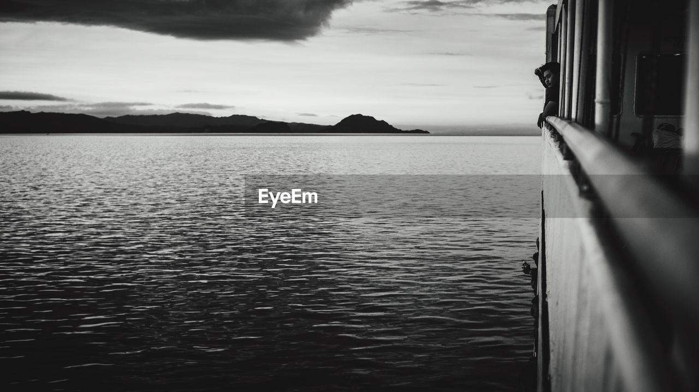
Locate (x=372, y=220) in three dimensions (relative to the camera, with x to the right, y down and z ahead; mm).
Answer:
(1103, 1183, 31016)

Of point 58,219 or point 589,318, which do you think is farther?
point 58,219

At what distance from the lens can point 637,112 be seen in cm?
1209

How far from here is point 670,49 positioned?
11.7 m

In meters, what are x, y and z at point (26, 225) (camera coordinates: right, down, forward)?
(-14.49, 1.31, 28.58)

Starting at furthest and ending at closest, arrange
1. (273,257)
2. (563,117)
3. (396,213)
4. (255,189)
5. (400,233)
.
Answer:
(255,189) > (396,213) > (400,233) > (273,257) > (563,117)

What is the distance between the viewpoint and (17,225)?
2831 centimetres

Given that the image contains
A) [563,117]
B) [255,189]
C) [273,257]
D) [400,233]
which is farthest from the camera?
[255,189]

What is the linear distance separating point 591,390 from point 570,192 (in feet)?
3.03

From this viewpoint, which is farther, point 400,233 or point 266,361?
point 400,233

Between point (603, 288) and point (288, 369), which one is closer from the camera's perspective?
point (603, 288)

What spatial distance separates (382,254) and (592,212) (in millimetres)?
20141

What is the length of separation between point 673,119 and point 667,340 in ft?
40.6

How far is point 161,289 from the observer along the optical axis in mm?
17031

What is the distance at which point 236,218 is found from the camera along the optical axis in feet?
106

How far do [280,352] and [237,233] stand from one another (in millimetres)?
15022

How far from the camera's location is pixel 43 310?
15.0 metres

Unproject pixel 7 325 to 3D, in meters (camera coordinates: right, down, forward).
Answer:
(-7.47, 2.82, 13.91)

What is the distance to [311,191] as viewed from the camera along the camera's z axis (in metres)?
49.1

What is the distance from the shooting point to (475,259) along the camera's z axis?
811 inches

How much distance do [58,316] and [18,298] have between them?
85.2 inches

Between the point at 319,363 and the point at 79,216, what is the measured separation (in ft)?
78.9

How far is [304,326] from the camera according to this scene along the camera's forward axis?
555 inches
